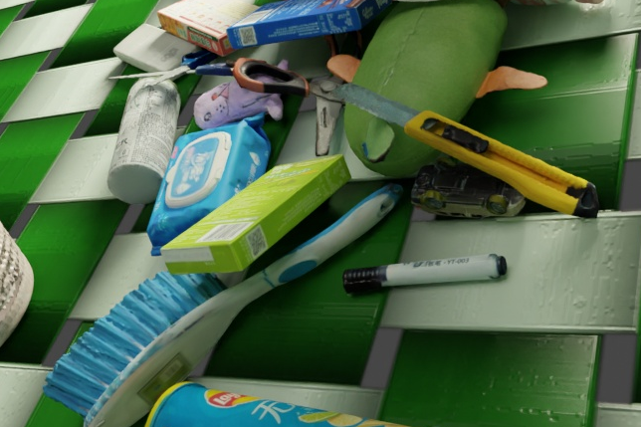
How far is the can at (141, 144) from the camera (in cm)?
95.8
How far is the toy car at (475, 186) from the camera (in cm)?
70.4
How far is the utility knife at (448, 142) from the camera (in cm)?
68.1
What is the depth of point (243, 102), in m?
0.919
